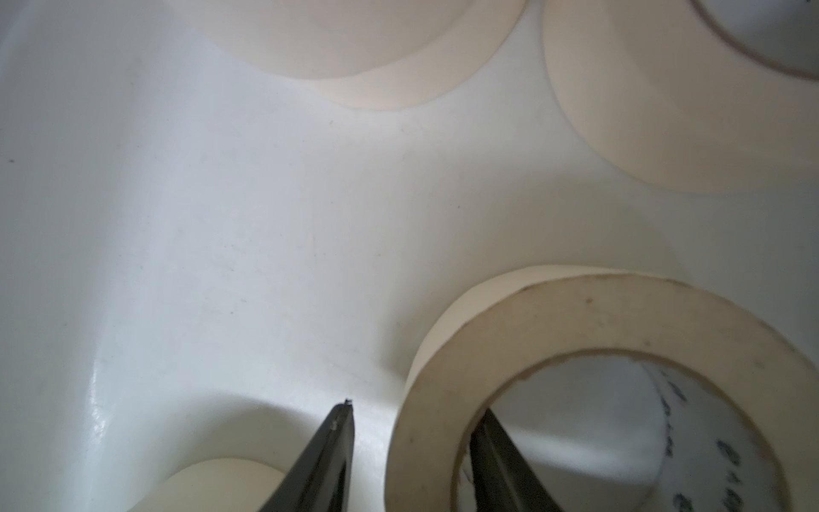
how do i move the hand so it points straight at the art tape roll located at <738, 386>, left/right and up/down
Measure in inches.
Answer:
right by 3.2; up by 1.2
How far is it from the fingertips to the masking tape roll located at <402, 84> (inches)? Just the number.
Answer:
4.1
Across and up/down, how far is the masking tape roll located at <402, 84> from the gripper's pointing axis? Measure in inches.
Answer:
left by 0.1; up by 3.6
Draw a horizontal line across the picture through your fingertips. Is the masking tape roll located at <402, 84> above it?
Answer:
yes
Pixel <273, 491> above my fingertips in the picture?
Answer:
no
